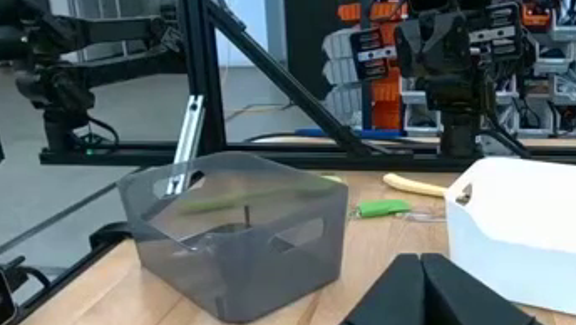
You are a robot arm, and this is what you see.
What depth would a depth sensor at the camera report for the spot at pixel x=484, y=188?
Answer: 49.4 centimeters
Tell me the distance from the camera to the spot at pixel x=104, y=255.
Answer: 56.4 centimeters
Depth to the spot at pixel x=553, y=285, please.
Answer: 38.4 centimeters
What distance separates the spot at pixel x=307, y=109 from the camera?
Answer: 76.1 centimeters
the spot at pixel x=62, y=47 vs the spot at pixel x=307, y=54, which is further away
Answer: the spot at pixel x=307, y=54
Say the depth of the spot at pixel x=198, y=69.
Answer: 78.1 centimeters
